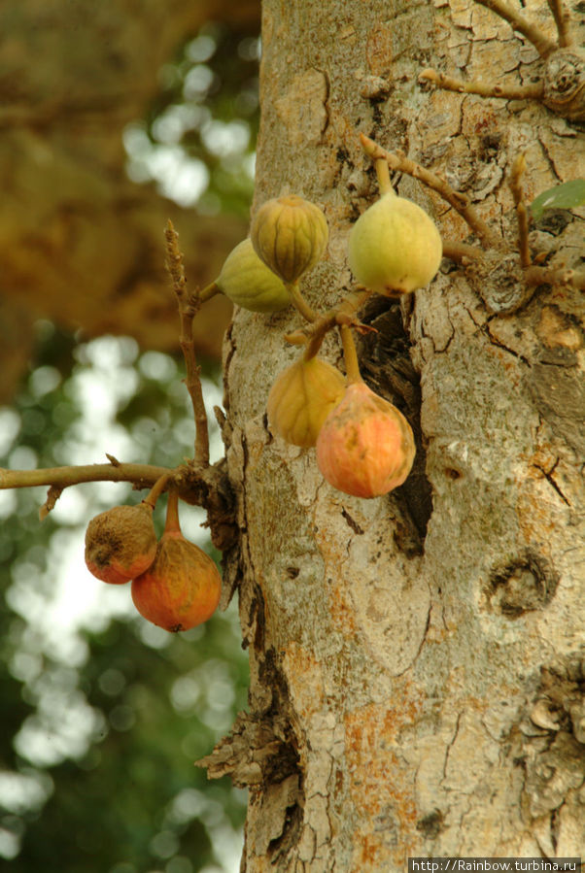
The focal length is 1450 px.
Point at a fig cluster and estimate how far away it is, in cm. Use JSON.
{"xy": [312, 381], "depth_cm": 42.2}
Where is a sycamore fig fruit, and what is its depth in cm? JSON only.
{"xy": [177, 581], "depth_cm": 47.6}
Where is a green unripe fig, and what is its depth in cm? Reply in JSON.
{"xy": [395, 247], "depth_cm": 39.1}
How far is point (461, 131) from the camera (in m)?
0.48
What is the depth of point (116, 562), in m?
0.46
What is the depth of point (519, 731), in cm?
40.3
